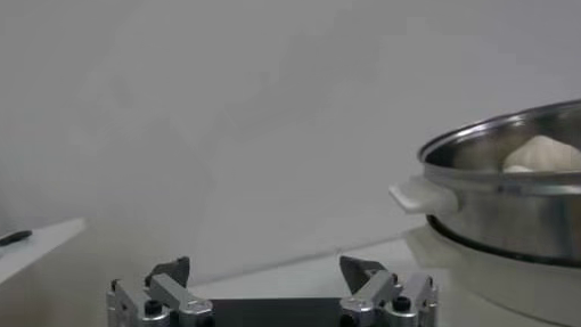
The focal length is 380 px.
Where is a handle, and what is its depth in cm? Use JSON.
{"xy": [420, 196], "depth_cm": 35.6}
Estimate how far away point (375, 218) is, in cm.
71.9
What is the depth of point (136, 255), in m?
0.776
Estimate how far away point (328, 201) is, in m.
0.720
